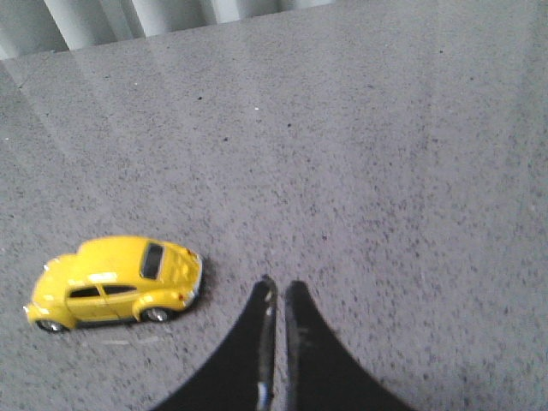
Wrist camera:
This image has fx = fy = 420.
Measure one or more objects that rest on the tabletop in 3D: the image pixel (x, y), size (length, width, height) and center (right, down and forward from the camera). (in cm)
1. yellow toy car: [112, 277]; [10.2, 3.9, 3.7]; [-9.7, 4.8, 26.1] cm

